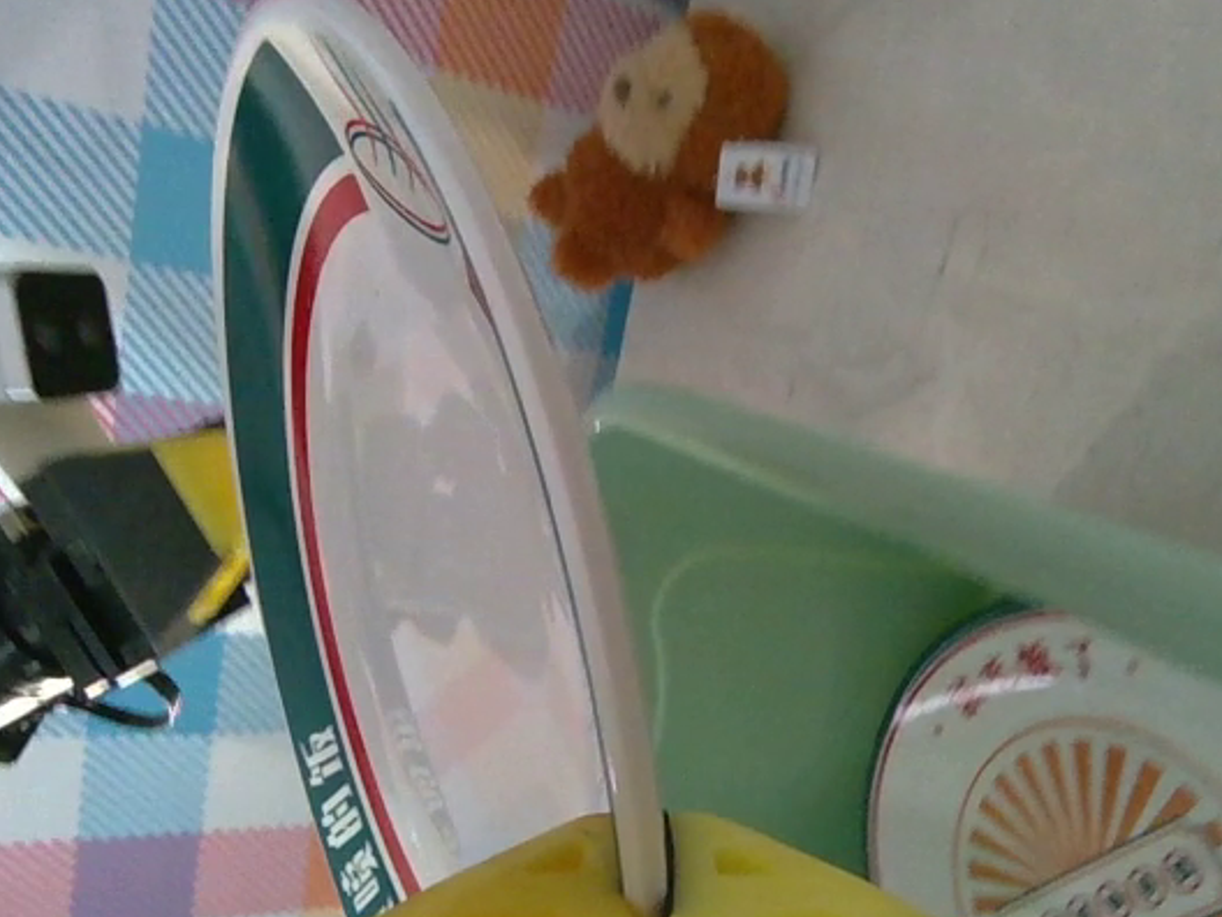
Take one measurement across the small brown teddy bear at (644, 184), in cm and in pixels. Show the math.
True span ~ 18.6 cm
Opposite edges: (577, 287), (748, 30)
Apparent span = sqrt((748 - 577)**2 + (287 - 30)**2) = 309 px
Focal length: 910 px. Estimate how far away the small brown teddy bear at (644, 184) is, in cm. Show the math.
Distance = focal length * true span / apparent span = 910 * 18.6 / 309 = 54.8 cm
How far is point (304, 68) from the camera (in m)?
0.128
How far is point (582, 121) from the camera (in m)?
0.698
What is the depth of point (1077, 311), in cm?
35.1
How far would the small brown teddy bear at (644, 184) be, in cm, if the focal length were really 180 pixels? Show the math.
Distance = focal length * true span / apparent span = 180 * 18.6 / 309 = 10.8 cm
